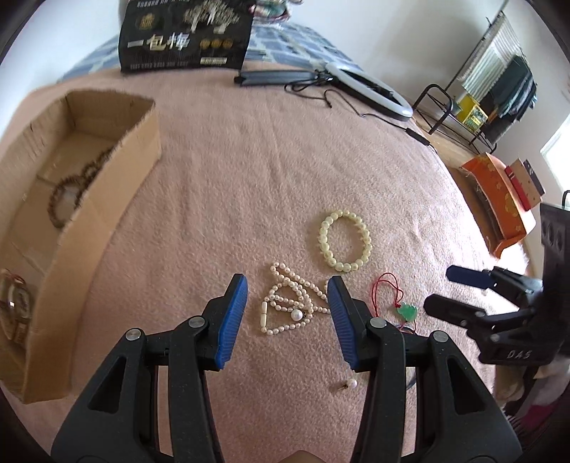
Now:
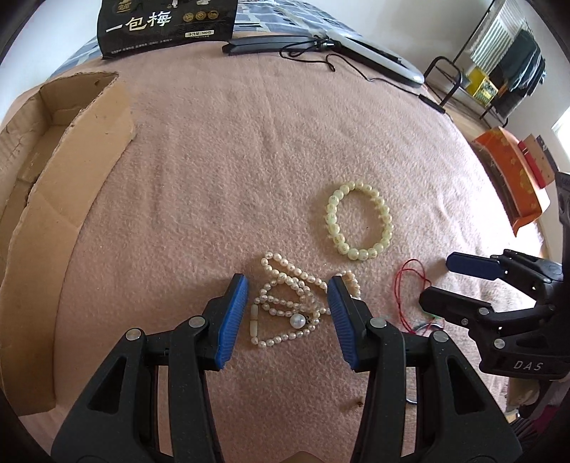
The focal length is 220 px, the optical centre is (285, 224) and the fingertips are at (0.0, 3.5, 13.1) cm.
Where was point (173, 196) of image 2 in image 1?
[199, 213]
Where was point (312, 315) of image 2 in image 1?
[307, 311]
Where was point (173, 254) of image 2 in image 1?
[200, 260]
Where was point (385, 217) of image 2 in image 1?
[366, 239]
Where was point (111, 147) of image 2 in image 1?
[143, 166]
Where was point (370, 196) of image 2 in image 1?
[354, 221]
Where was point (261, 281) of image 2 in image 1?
[270, 283]
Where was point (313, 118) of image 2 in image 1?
[311, 153]
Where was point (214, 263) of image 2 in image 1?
[233, 268]
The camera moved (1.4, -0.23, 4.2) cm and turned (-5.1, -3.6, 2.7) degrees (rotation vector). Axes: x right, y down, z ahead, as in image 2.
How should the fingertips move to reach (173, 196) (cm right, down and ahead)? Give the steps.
In image 1: (199, 213)
Lens distortion: too large to triangulate
Depth ≈ 13.4 cm
Right of the camera ≈ -7.6 cm
Down from the camera ≈ -1.9 cm
From the fingertips = (right, down, depth) − fingertips = (-7.6, -1.9, 13.4) − (0.0, 3.5, 13.1) = (-7.6, -5.4, 0.3) cm
Between the fingers? no
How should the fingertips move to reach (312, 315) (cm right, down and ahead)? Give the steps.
In image 1: (307, 311)
Lens distortion: small
Without the rotation = (307, 311) rotated by (5.1, 3.6, -2.7) degrees = (324, 288)
Disparity in y = 288 − 315 = -27 px
Pixels from centre = 288 − 224 = 64 px
Depth = (focal length × move down − pixels from centre × move ahead) ÷ disparity = (220 × (-0.23) − 64 × 4.2) ÷ (-27) = (-50.6 − 268.8) ÷ (-27) = -319.4 ÷ (-27) = 11.8 cm
Right of the camera ≈ 1.5 cm
Down from the camera ≈ 5.2 cm
From the fingertips = (right, down, depth) − fingertips = (1.5, 5.2, 11.8) − (0.0, 3.5, 13.1) = (1.5, 1.7, -1.3) cm
Between the fingers? maybe
